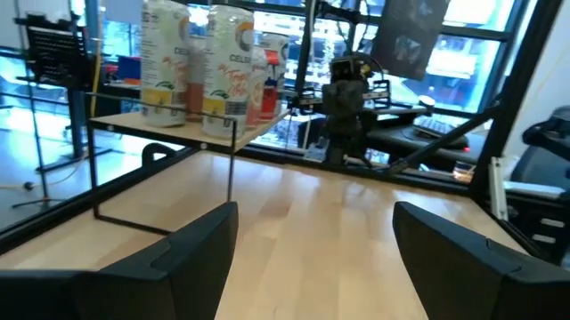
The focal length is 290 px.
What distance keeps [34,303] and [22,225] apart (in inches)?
17.06

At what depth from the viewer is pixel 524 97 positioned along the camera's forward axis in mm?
625

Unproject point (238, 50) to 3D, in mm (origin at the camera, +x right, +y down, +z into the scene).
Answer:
(-57, -131, 334)

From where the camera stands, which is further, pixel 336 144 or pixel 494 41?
pixel 494 41

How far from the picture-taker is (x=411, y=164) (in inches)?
28.28

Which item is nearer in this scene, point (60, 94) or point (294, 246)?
point (294, 246)

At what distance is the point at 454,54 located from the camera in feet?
10.207

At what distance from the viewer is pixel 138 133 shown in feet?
1.187

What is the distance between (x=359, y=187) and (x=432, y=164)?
38.3 cm

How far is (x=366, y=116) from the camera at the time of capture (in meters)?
1.036

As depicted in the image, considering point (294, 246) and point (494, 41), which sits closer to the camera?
point (294, 246)

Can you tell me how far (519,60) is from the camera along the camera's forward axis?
0.614 meters

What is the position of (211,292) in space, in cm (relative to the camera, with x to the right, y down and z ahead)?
(-2.1, 3.7, 8.1)

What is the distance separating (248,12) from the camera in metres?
0.330

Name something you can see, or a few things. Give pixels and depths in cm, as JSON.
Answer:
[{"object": "cans", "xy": [214, 63], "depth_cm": 33.6}]

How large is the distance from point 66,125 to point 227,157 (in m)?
3.546

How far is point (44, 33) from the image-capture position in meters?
1.939

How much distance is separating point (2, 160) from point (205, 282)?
3.470 m
